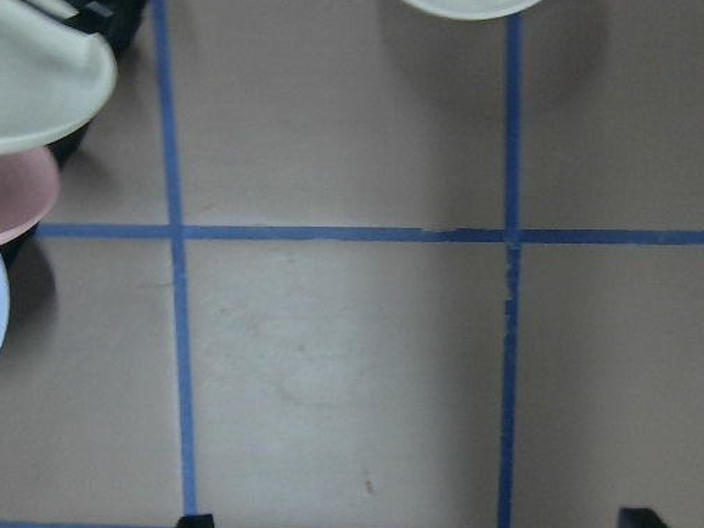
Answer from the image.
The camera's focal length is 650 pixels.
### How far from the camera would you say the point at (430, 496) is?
49.0 cm.

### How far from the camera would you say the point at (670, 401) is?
47.1 cm.

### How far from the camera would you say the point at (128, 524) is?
50.5 cm.

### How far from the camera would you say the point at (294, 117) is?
45.7 cm.

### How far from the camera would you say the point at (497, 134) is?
45.2 cm.

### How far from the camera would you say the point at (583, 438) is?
47.8 cm.

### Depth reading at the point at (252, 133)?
46.0 cm.

